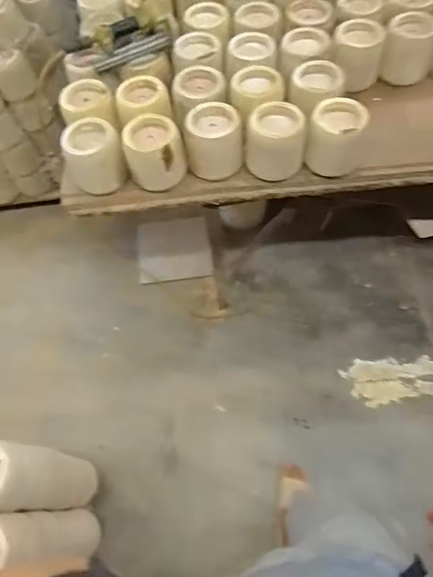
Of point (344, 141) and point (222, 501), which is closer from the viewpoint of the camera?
point (344, 141)

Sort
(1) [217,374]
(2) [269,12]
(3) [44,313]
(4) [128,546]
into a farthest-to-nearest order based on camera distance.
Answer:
(3) [44,313], (1) [217,374], (4) [128,546], (2) [269,12]

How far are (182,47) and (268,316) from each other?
2.873 ft

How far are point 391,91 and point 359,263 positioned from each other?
2.106ft

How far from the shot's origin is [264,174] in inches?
38.26

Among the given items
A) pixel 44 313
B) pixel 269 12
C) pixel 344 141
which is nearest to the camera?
pixel 344 141

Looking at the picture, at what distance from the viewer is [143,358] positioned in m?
1.499

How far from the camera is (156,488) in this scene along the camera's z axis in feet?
4.257

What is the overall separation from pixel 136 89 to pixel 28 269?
0.964 meters

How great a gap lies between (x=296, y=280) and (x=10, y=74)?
1168 millimetres

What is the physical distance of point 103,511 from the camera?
1.261m

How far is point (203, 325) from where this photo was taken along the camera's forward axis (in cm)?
149.9

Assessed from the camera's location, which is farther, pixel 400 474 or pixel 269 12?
pixel 400 474

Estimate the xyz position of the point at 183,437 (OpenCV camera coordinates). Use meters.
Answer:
(-0.109, 0.485, 1.361)

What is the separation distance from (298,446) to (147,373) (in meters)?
0.568

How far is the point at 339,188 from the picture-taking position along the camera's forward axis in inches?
39.42

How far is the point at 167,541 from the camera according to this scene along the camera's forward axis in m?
1.226

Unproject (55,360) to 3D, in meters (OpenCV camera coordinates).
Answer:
(-0.596, 0.266, 1.545)

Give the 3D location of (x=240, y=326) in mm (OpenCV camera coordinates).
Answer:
(85, 135, 1473)

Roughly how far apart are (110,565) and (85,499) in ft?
0.775

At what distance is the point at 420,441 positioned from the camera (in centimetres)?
126.0

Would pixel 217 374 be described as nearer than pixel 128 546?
No

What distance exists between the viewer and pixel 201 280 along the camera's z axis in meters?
1.555
